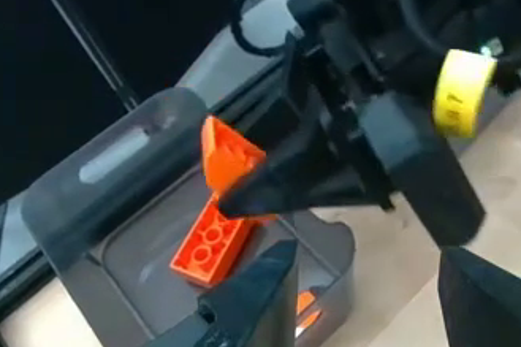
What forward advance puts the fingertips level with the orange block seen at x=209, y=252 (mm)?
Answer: 212 mm
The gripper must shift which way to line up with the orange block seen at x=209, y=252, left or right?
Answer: left
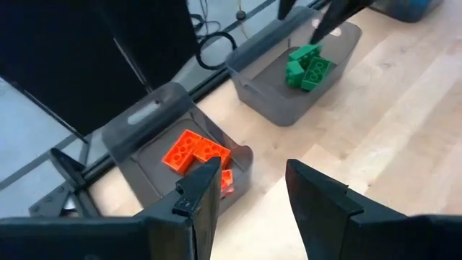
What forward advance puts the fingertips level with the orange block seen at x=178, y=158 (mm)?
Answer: 219 mm
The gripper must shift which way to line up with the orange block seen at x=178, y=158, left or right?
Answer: left
